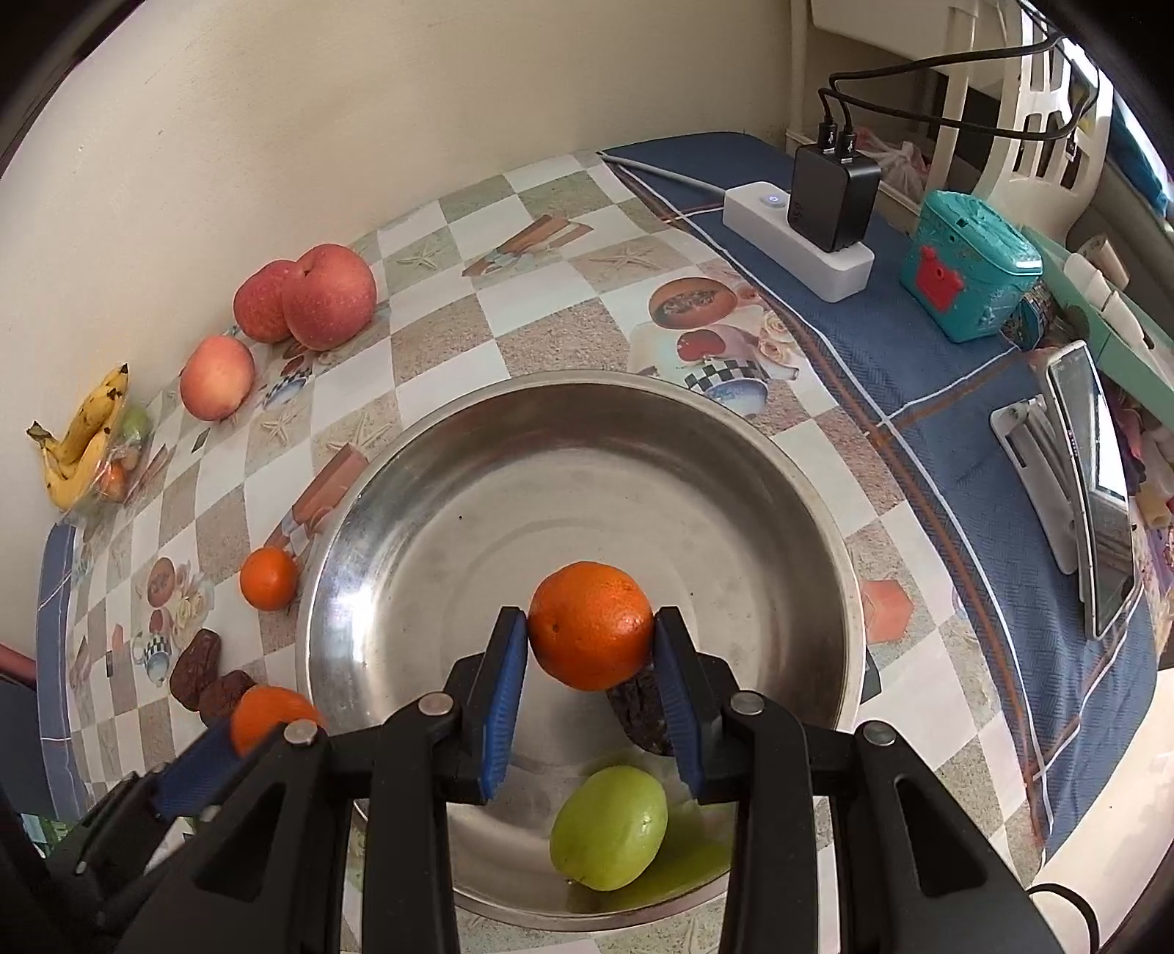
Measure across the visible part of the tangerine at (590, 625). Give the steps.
True span ≈ 3.5 cm
Endpoints: (590, 561), (590, 690)
Apparent span = 690 - 561 = 129 px
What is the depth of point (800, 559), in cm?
16.1
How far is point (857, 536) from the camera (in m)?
0.18
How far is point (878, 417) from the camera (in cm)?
19.3
